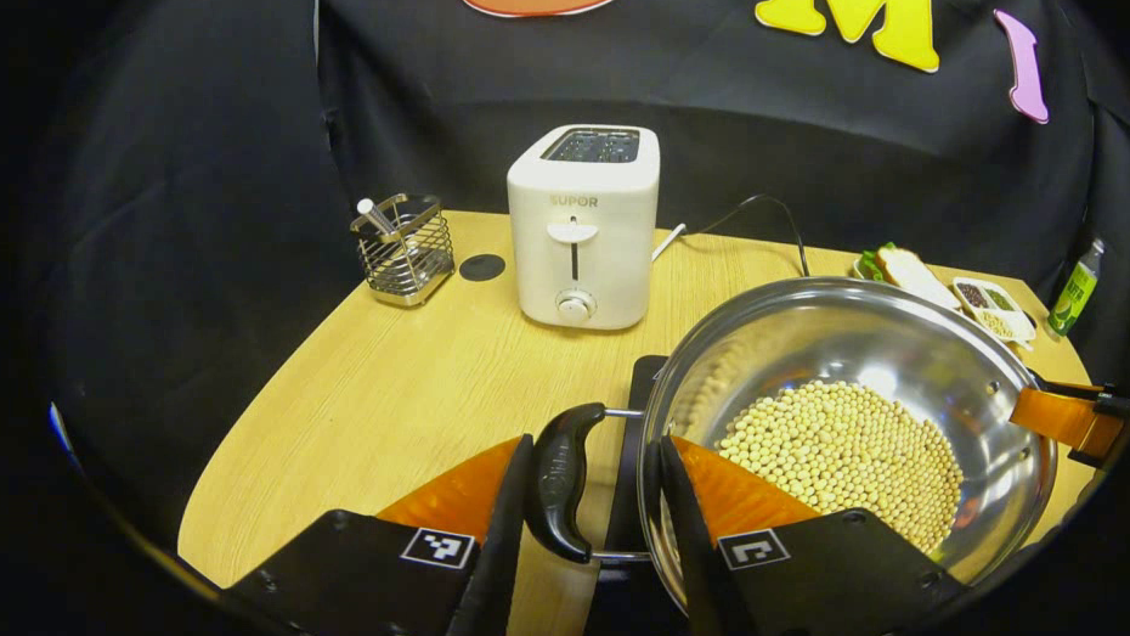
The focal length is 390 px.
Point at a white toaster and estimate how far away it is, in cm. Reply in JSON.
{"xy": [587, 175], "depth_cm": 26.3}
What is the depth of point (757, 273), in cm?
45.7
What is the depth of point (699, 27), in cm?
43.4
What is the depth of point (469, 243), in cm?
47.8
